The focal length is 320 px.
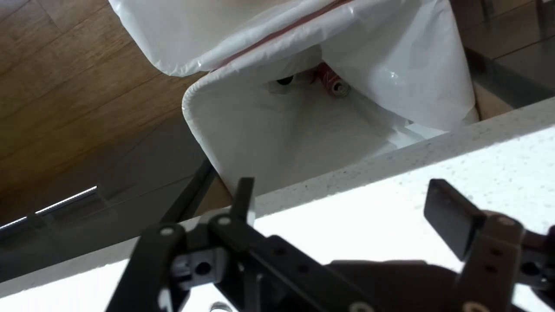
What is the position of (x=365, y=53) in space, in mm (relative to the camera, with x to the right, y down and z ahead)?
(119, -144, 442)

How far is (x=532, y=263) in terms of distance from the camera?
0.112m

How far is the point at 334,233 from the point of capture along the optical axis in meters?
0.263

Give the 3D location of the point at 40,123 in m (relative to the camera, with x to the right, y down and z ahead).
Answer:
(-1.046, -0.149, 1.395)

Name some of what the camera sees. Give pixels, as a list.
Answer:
- dark-red soda can (332, 83)

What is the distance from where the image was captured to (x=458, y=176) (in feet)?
0.741

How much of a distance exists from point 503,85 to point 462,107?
5.3 cm

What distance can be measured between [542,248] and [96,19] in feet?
4.583

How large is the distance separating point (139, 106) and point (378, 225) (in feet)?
4.132

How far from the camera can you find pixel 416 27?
1.262 ft

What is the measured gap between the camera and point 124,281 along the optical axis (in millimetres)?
86

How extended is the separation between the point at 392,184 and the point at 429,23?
9.56 inches

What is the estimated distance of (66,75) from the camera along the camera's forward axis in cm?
127.5

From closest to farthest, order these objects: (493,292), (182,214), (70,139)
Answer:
(493,292) → (182,214) → (70,139)

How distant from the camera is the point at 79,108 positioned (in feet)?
4.399

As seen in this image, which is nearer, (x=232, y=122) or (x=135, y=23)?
(x=135, y=23)

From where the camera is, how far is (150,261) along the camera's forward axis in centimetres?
9.4

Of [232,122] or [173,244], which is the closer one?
[173,244]
